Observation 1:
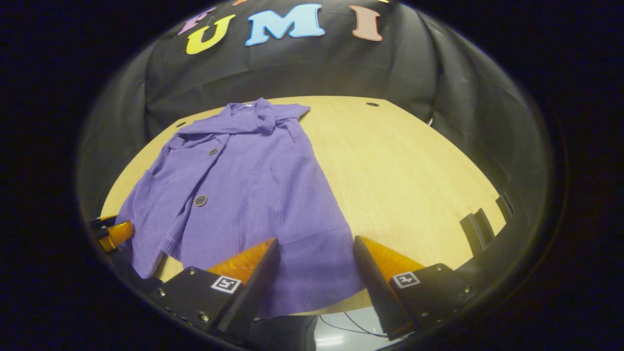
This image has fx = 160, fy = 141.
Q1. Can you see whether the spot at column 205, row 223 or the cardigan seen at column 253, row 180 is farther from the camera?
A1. cardigan seen at column 253, row 180

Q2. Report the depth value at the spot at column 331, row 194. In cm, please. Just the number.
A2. 18.5

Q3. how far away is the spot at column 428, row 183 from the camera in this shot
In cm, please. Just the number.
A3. 20.6

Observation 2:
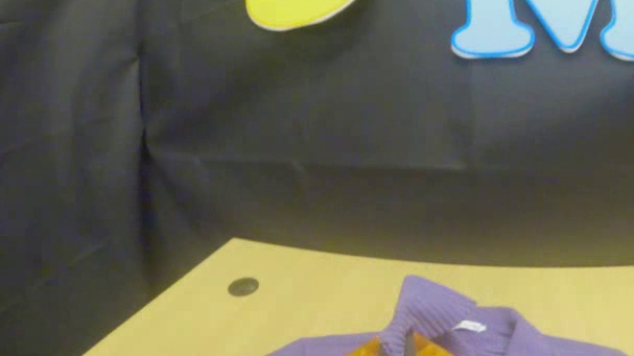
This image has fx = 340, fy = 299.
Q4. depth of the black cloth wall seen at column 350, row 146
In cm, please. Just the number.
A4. 54.6

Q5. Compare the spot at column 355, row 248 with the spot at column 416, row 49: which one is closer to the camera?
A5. spot at column 416, row 49

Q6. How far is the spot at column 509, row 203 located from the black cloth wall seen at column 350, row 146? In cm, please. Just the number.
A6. 27.2

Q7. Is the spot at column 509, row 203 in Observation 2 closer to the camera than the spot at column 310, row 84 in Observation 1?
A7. Yes.

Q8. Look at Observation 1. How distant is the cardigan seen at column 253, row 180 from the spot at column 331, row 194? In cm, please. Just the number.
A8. 10.4

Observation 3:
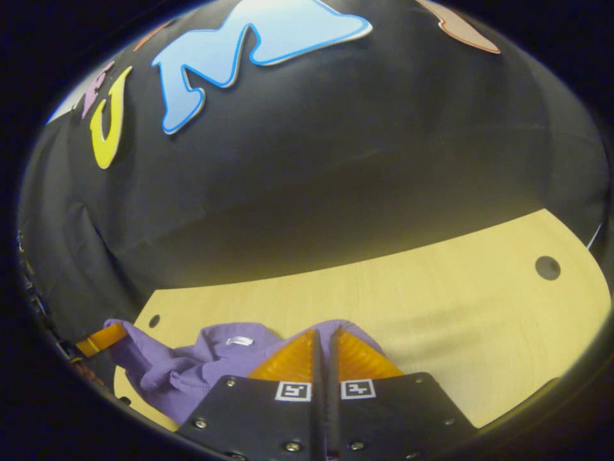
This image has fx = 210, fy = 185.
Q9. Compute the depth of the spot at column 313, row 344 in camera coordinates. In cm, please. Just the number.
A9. 10.9

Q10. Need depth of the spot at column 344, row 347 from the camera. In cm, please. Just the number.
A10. 10.2

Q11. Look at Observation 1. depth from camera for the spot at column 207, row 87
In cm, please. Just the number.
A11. 48.9

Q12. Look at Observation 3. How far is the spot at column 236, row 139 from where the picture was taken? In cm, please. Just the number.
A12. 23.6

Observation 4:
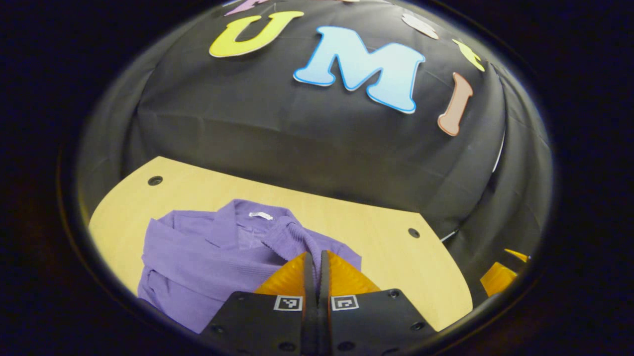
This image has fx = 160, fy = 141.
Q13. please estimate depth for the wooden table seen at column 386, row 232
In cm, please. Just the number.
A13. 43.9

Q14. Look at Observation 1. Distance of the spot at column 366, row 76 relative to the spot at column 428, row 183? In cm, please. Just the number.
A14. 63.0

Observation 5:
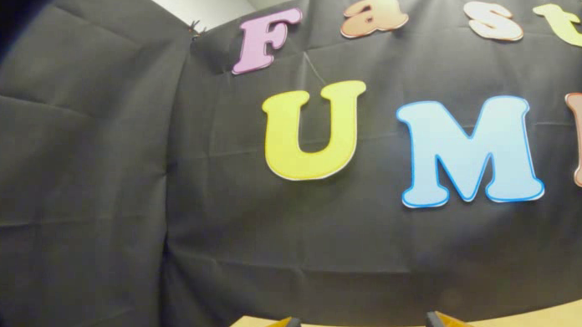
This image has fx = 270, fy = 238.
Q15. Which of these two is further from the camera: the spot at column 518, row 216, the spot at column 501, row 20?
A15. spot at column 501, row 20

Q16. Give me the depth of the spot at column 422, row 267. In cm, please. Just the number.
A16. 58.8

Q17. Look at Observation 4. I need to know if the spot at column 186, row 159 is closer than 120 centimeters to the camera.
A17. Yes.

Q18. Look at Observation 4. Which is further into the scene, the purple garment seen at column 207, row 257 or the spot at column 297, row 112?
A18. spot at column 297, row 112

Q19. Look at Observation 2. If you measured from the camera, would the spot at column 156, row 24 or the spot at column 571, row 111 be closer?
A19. spot at column 571, row 111

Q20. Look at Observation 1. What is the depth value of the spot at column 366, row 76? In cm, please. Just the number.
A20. 53.5

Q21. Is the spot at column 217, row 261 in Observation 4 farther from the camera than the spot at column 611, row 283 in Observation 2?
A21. No.

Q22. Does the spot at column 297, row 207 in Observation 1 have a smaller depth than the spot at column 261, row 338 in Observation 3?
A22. Yes.

